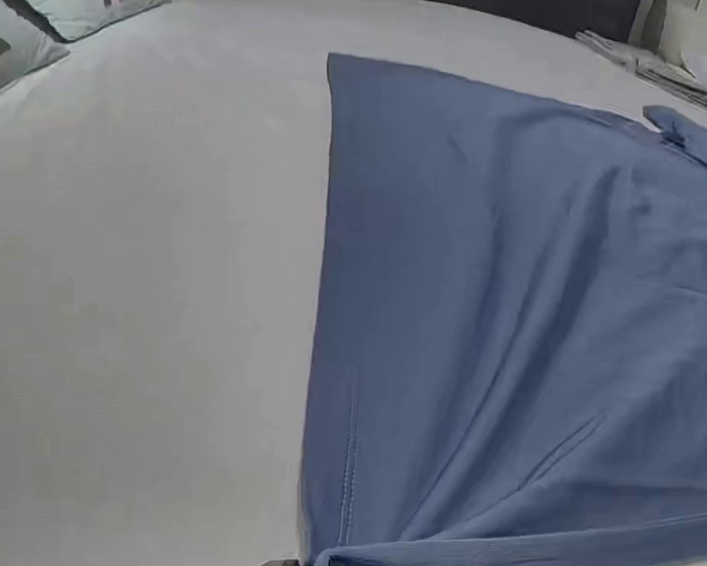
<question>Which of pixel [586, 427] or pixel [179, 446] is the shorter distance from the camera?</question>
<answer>Pixel [179, 446].</answer>
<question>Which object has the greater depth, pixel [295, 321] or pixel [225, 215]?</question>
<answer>Pixel [225, 215].</answer>
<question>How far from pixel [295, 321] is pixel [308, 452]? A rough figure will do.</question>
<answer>0.06 m.</answer>
